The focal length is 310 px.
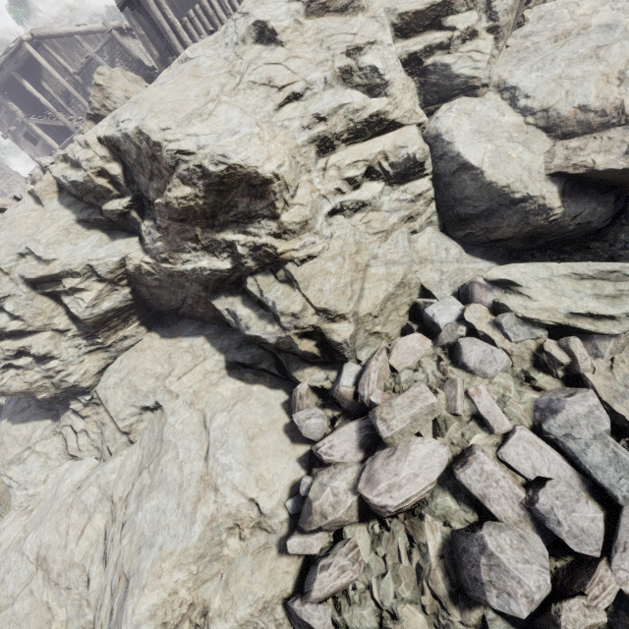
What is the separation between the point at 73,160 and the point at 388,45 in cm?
660

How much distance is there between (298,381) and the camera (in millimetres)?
6520

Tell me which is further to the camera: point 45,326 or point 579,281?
point 45,326

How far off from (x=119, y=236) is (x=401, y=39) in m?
7.24

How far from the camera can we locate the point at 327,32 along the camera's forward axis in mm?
5926

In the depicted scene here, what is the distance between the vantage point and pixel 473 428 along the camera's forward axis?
4.47m

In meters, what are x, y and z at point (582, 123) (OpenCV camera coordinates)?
(4.70, -3.35, 5.52)

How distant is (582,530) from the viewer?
134 inches

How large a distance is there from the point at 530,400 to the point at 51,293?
971 centimetres

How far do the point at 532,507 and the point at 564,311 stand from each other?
2.86 metres

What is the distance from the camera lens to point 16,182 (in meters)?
34.6

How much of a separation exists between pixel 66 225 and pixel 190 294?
3125 millimetres

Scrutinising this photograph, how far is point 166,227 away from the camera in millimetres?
6035

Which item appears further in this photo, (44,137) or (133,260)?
(44,137)

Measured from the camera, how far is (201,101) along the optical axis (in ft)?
17.8

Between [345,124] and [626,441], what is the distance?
6.34m

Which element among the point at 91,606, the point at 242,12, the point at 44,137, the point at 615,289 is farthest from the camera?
the point at 44,137

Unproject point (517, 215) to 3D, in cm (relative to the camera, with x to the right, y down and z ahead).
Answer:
(376, -183, 583)

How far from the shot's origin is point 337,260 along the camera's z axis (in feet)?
19.0

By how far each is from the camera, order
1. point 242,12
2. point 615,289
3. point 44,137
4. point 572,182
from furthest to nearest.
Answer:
1. point 44,137
2. point 242,12
3. point 572,182
4. point 615,289

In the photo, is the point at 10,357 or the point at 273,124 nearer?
the point at 273,124

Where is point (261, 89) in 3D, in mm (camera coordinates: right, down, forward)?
(-972, -4150, 5812)

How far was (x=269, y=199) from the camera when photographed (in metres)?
5.29
